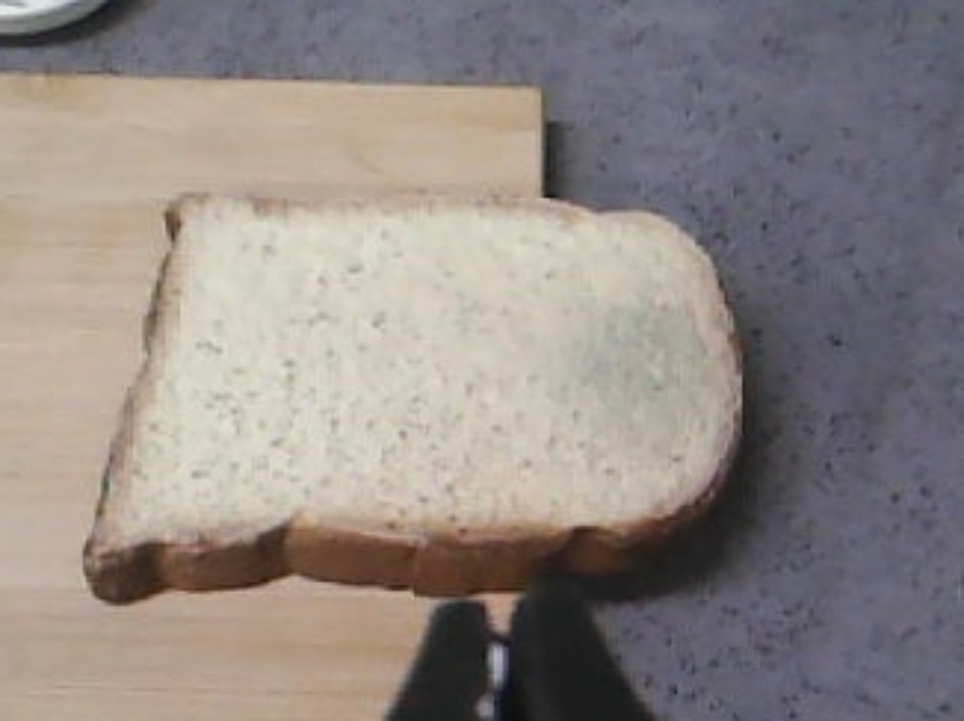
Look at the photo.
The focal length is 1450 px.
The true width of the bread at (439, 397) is 13.5 cm.
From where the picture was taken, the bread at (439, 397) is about 32.3 cm away.
